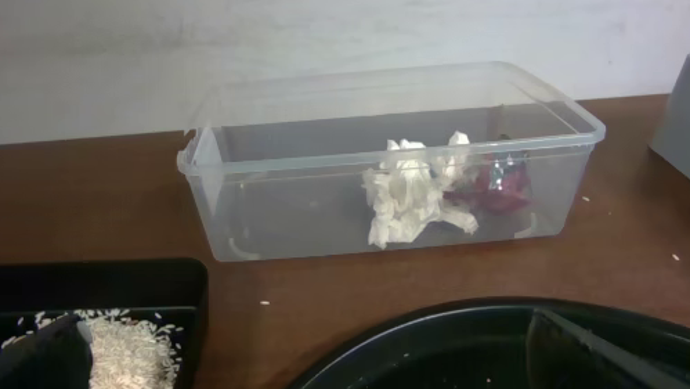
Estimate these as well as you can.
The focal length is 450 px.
Find any rice. Give the pixel, then the depth in cm.

[130, 357], 27.6 cm

Let me know the depth of pixel [238, 201].

About 32.3 cm

How far back from the lens is pixel [685, 68]?

About 46.5 cm

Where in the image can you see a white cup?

Not in frame

Depth reading at the tub seen at [282, 191]?

About 32.1 cm

